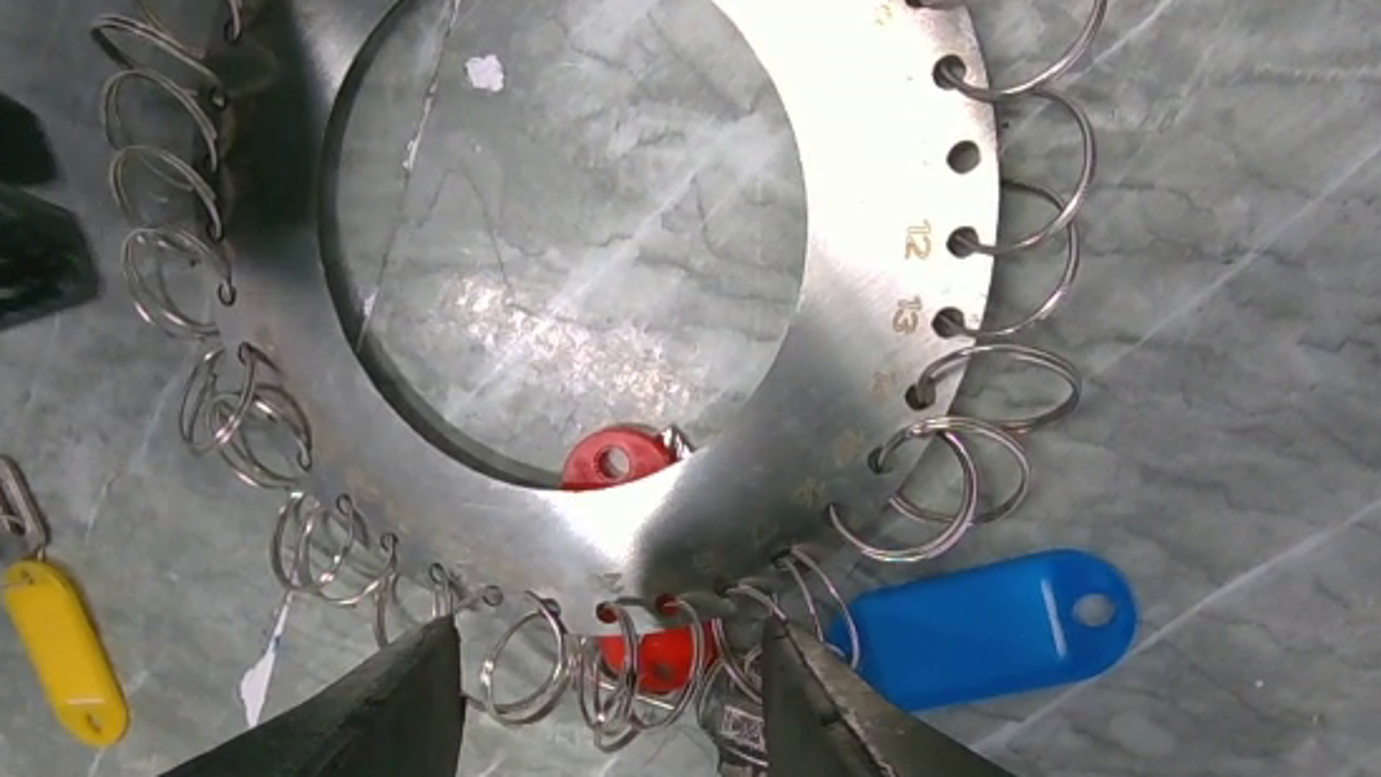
With x increasing rightward in the image, would sorting the list [the blue-capped key at (1040, 622), the yellow key at (46, 604)] by ascending x leave it unchanged?
no
If this photo were rotated a quarter turn counterclockwise, would the blue-capped key at (1040, 622) end up above or below the yellow key at (46, 604)?
above
Sorting objects by depth in ascending order, with depth measured from the camera, which comes first, the yellow key at (46, 604) or the blue-capped key at (1040, 622)?
the blue-capped key
If the blue-capped key at (1040, 622) and the yellow key at (46, 604) swapped places, would the blue-capped key at (1040, 622) end up closer to the camera than it is now?
no
